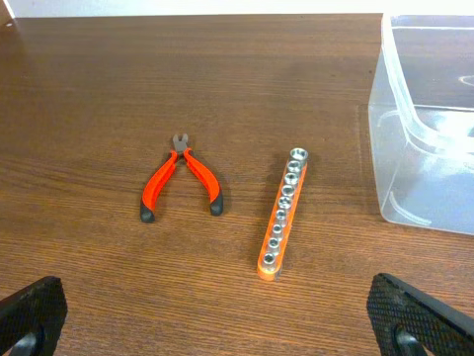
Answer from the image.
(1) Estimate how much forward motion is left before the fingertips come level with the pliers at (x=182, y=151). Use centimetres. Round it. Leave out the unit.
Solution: 23
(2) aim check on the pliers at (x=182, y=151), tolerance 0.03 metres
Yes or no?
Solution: no
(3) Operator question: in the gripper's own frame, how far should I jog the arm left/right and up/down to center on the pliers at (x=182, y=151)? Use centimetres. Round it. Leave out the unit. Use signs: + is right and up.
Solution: [-4, -4]
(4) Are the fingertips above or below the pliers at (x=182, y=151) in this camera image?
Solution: below
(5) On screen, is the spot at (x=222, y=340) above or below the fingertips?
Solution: below
